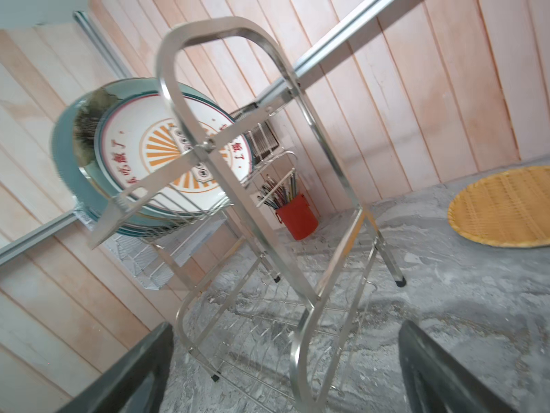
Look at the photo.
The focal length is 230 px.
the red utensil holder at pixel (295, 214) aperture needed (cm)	8.5
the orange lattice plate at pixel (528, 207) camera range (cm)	34.8
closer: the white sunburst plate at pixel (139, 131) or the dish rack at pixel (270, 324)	white sunburst plate
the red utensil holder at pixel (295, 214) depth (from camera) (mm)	672
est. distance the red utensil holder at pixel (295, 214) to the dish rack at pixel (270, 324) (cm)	28.7
